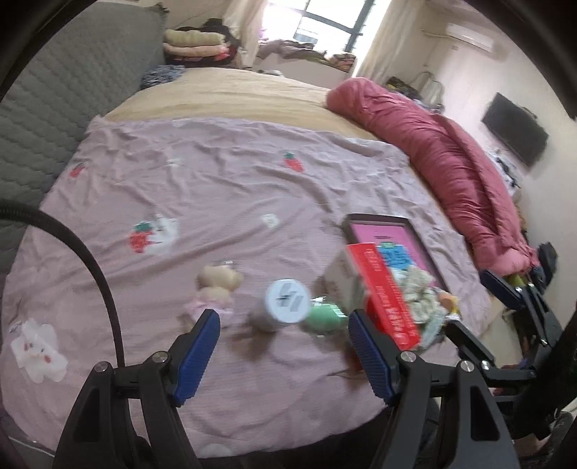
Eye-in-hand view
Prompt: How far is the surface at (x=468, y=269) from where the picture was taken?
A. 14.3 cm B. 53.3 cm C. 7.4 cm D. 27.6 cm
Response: B. 53.3 cm

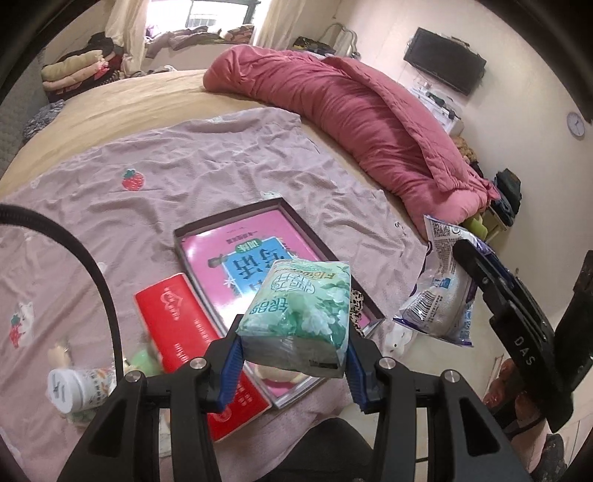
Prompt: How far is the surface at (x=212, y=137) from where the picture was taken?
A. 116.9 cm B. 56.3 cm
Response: B. 56.3 cm

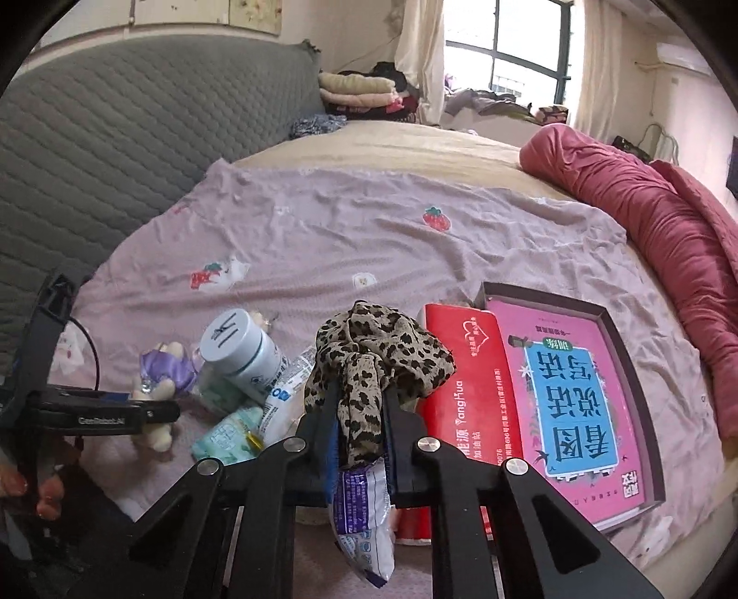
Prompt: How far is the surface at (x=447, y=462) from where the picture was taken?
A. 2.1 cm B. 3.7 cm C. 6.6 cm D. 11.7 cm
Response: C. 6.6 cm

